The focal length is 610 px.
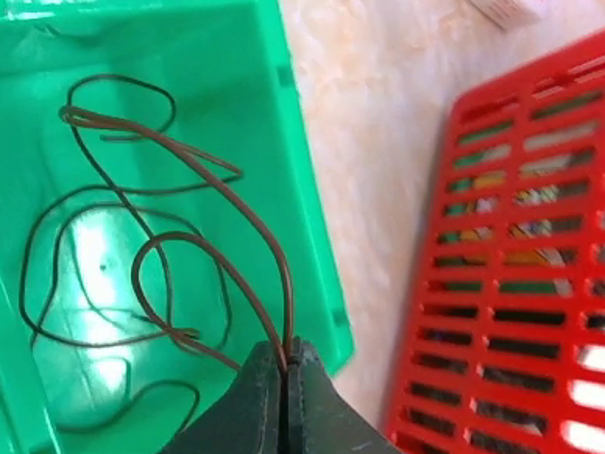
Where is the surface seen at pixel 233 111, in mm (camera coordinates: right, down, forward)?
(-26, -42, 229)

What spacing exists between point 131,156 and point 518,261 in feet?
0.61

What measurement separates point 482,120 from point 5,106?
0.784 feet

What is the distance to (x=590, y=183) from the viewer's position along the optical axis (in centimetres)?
26.9

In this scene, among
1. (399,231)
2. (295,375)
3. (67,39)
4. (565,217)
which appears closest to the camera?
(295,375)

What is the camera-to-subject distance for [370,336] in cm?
34.0

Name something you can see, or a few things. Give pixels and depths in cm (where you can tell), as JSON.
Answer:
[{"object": "brown wire", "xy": [287, 295]}, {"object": "bin", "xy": [290, 106], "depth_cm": 21.5}]

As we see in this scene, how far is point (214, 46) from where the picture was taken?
0.22 meters

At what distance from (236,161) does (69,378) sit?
0.11 m

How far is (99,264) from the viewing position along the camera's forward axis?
24.9cm

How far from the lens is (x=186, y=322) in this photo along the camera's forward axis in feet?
0.88

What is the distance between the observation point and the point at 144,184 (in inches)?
10.24

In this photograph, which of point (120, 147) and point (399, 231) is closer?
point (120, 147)

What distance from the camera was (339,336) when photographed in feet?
0.75

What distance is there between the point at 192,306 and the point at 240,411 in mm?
180

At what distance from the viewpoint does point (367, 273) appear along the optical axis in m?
0.34

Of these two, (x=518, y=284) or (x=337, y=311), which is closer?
(x=337, y=311)

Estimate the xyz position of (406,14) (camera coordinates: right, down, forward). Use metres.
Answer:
(0.060, -0.122, 0.366)
